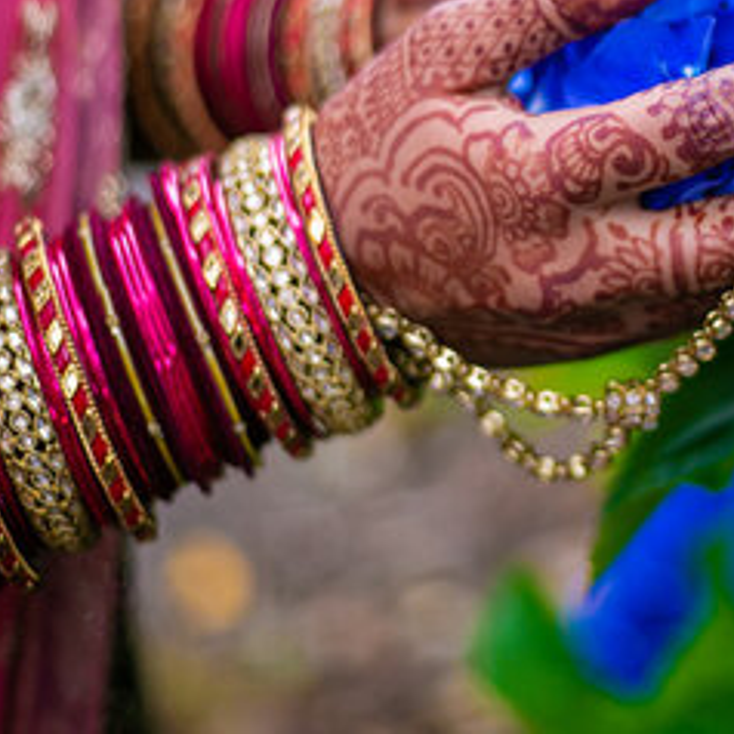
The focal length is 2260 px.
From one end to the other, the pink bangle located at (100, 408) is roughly 7.0 centimetres.
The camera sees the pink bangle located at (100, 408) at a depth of 50.8 centimetres.
